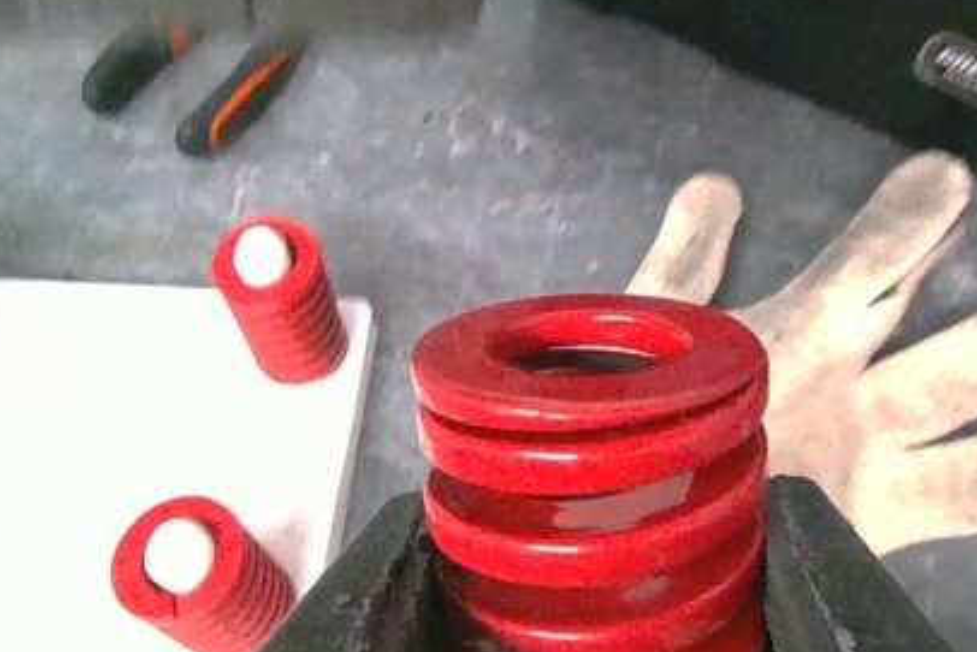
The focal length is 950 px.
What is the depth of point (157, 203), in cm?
35.6
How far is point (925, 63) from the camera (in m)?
0.34
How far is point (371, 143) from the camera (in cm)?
37.6
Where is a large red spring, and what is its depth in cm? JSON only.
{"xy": [590, 431], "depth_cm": 7.1}
